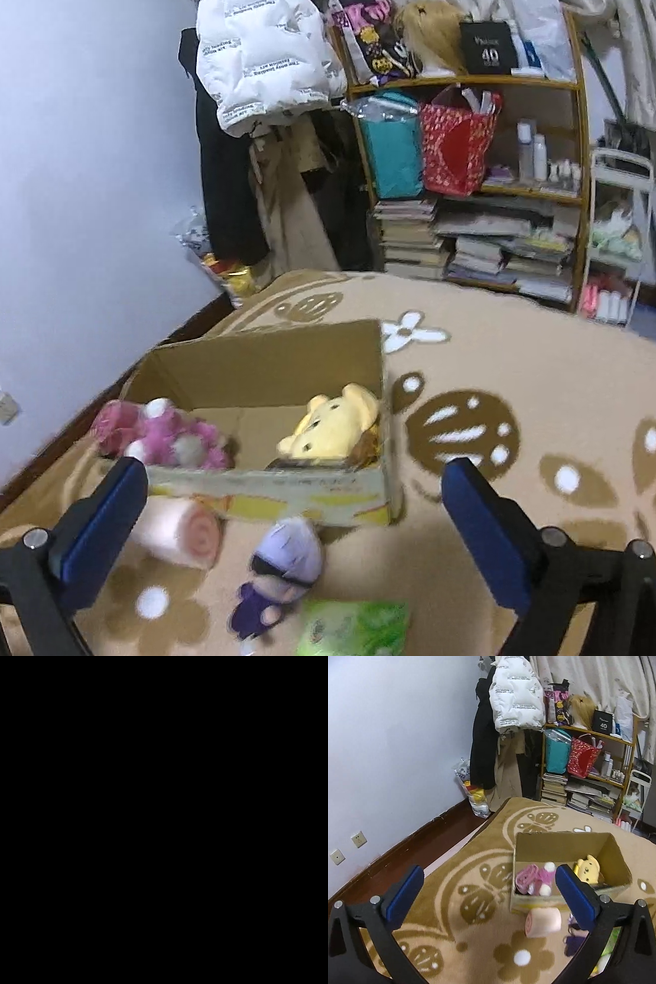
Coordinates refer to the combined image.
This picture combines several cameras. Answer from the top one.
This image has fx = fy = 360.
Depth check: which is nearer the camera, the pink roll-shaped cushion seen at (183, 535) or the green packet seen at (354, 627)? Answer: The green packet.
does the tan patterned rug seen at (561, 402) sit closer to the lens than the pink plush seen at (166, 437) does Answer: No.
What is the direct line distance between the pink roll-shaped cushion seen at (183, 535) and the open cardboard box seen at (272, 490)? Answer: 86 millimetres.
Are the camera and the spot at (108, 409) separated by more than 500 millimetres? Answer: No.
